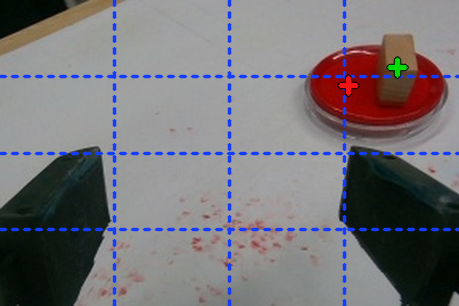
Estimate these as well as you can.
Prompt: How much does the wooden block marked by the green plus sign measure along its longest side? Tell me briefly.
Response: Maybe 4.0 cm.

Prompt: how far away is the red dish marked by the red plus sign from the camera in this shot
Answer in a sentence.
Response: It's about 21.3 cm away.

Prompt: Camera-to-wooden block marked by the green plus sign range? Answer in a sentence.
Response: It's 17.7 cm away.

